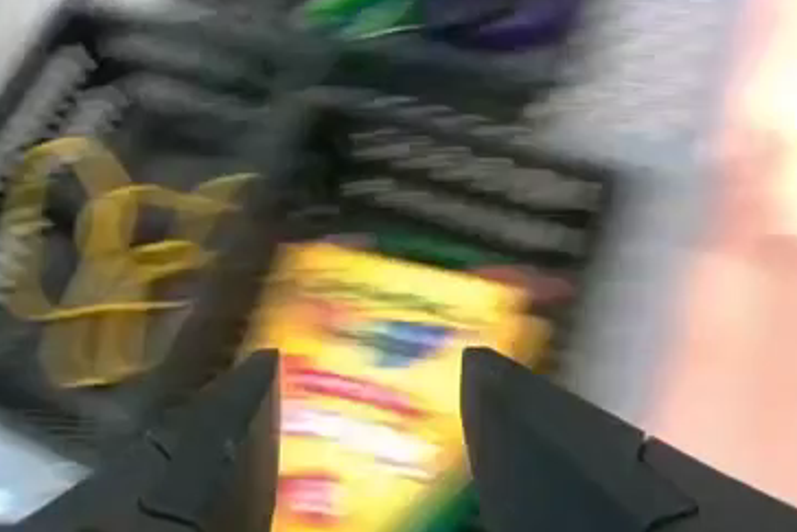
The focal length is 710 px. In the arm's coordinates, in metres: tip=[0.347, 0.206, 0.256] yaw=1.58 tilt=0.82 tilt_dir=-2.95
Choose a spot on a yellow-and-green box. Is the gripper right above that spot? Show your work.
Yellow-and-green box: pixel (375, 386)
Where the gripper would land: (420, 474)
Error right in the picture: about -0.011 m
Error up in the picture: about 0.026 m
Picture right, in the arm's axes = (cos(yaw), sin(yaw)) = (cos(1.58), sin(1.58)) = (-0.009, 1.000)
Picture up, in the arm's axes = (-sin(yaw), cos(yaw)) = (-1.000, -0.009)
Move = error right * picture right + error up * picture up = -0.011 * (-0.009, 1.000) + 0.026 * (-1.000, -0.009) = (-0.026, -0.011) m
Goal = tip + move = (0.347, 0.206) + (-0.026, -0.011) = (0.321, 0.195) m
Length of the move = sqrt((-0.026)^2 + (-0.011)^2) = 0.028 m
Lined up (within 0.02 m)? 0.028 >= 0.02, so no
